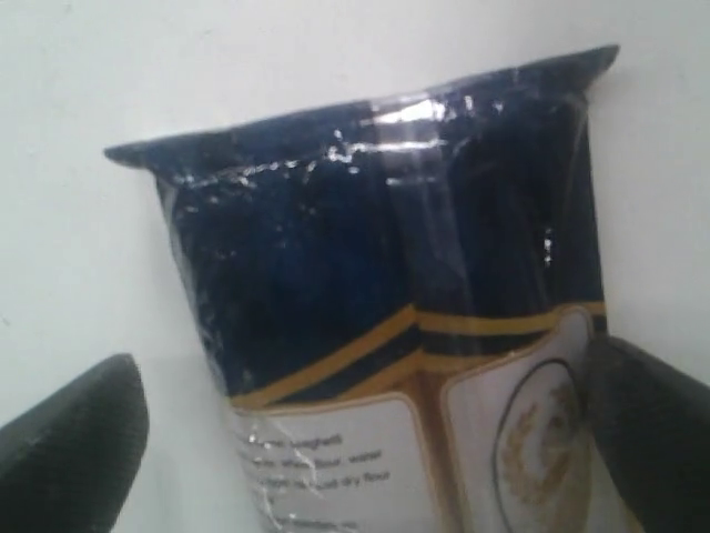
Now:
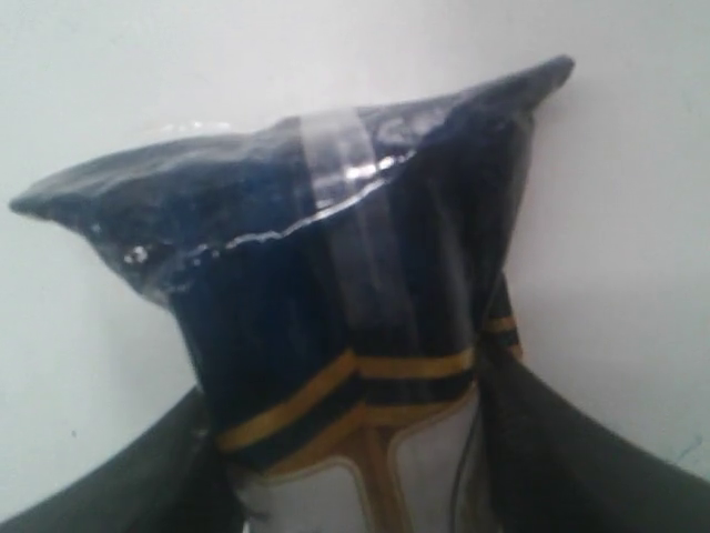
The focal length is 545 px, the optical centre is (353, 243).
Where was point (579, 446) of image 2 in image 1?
on the gripper
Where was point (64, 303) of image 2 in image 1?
[125, 278]
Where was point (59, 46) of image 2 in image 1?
[138, 43]
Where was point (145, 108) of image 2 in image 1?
[212, 102]
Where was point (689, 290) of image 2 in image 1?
[693, 279]
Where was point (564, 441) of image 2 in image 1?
on the gripper
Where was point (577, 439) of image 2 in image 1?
on the gripper
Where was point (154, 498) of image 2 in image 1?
on the gripper
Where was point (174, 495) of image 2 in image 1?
on the gripper
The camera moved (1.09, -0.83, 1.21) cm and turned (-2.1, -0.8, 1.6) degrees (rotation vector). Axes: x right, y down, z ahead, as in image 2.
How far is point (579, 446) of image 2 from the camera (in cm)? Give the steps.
Match in image 1: it moves with the camera, so can't triangulate
Depth ~ 7.6 cm
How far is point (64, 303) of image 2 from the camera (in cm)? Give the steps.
Match in image 1: (125, 278)
Lens distortion: small
With the camera's turn undone = (125, 278) rotated by (2.1, 0.8, -1.6) degrees = (135, 264)
Parallax in x = 135 - 64 = 71 px
Pixels from centre = 135 - 353 = -218 px
Depth = (focal length * move right - pixels from centre * move ahead) / parallax = (545 * 1.09 - (-218) * 1.21) / 71 = (594.05 - (-263.78)) / 71 = 857.83 / 71 = 12.1 cm
